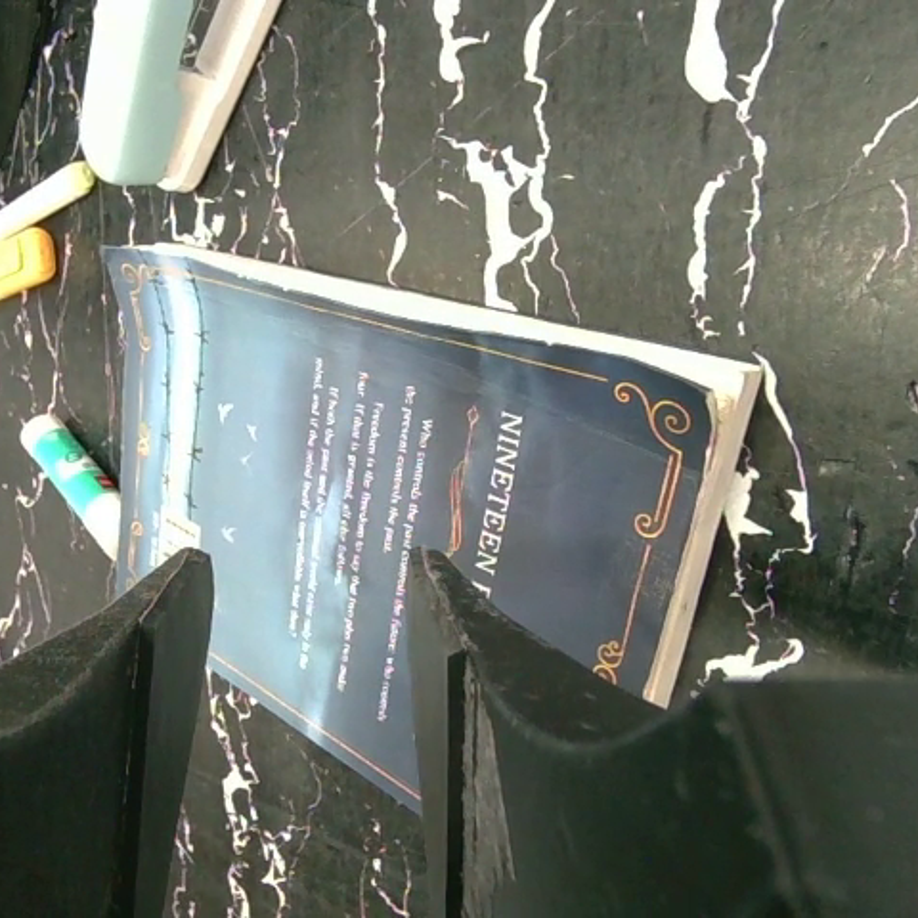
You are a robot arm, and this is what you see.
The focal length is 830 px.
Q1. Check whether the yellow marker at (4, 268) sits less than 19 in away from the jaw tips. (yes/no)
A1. Yes

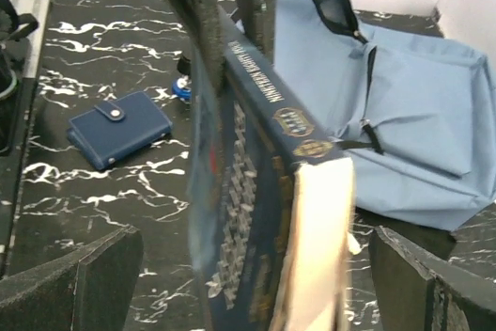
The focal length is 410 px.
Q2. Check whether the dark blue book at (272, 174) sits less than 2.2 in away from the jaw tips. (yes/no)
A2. Yes

